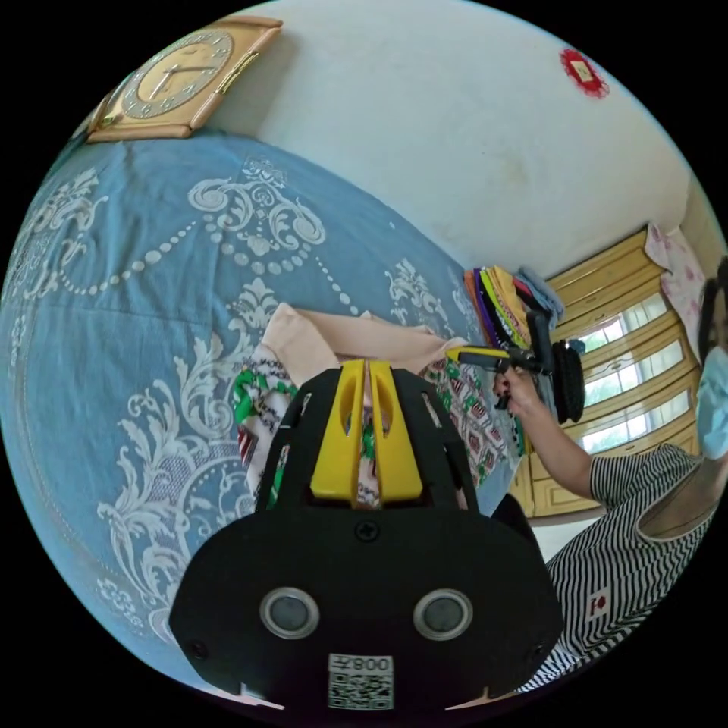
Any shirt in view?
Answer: yes
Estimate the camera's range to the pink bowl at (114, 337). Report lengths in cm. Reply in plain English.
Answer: I don't see a pink bowl.
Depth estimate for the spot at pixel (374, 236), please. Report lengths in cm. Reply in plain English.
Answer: Depth: 57.6 cm.
